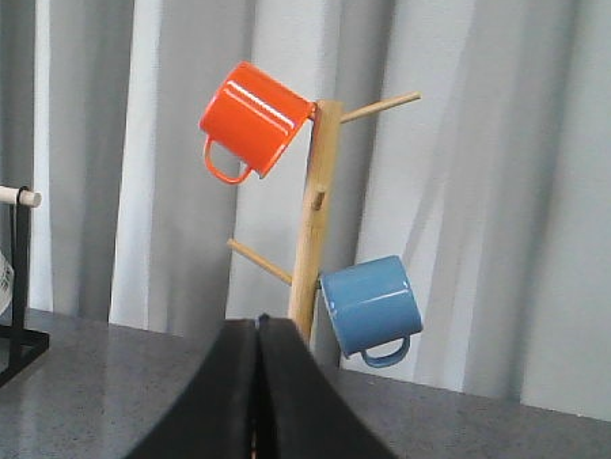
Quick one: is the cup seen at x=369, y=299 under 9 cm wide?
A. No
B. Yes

B

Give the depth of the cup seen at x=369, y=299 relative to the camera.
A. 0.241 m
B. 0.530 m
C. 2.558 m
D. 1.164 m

B

